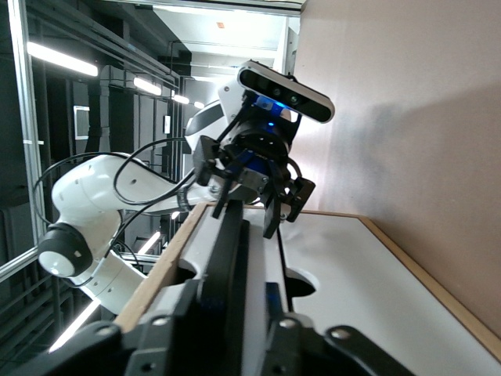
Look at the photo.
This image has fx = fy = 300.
Q: move needed by the fingertips to reach the handle at column 228, row 251, gripper frame
I need it in millimeters. Count right and up and forward as positive.
A: [-4, +17, +30]
